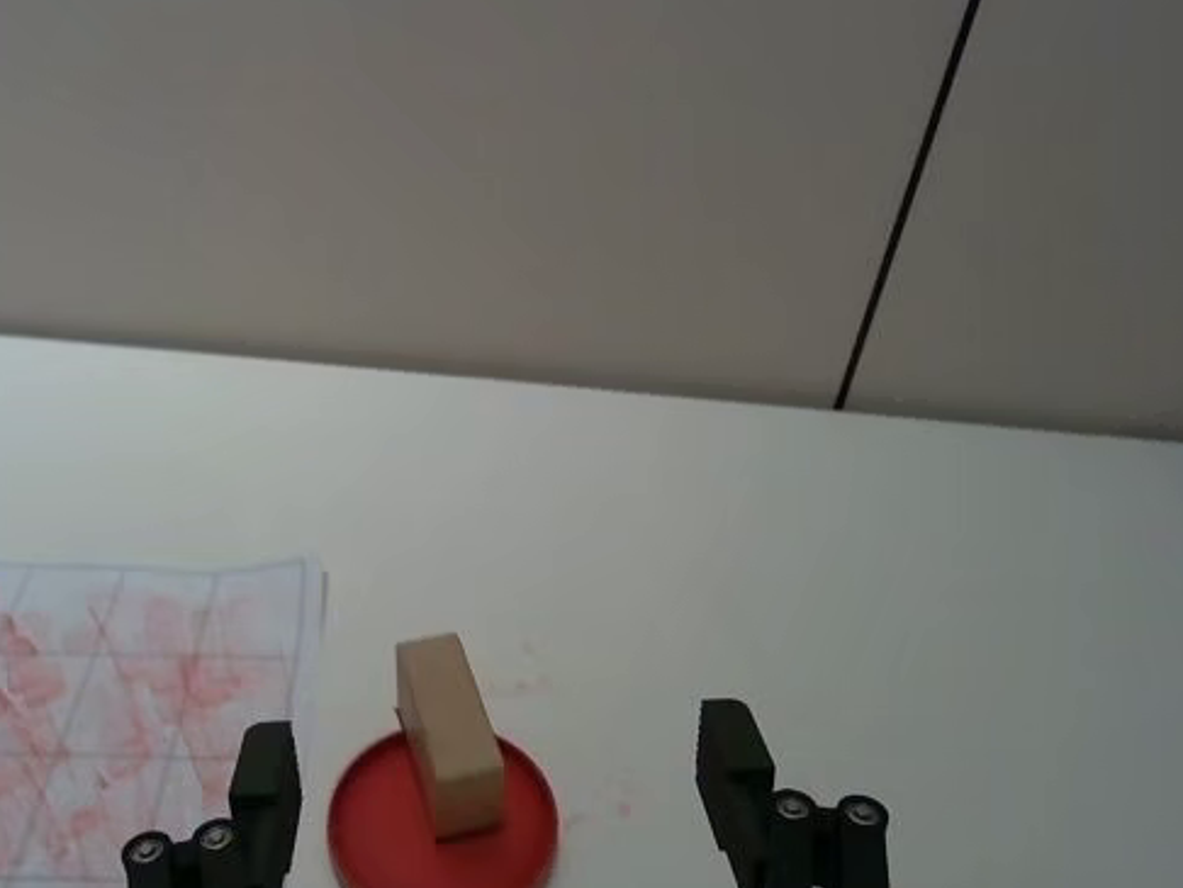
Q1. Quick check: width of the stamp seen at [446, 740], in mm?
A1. The real-world width of the stamp seen at [446, 740] is close to 22 mm.

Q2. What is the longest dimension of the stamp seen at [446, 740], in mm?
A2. At full length, the stamp seen at [446, 740] measures close to 54 mm.

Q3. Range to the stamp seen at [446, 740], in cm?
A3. Seen from the camera, the stamp seen at [446, 740] lies at a depth of 24.6 cm.

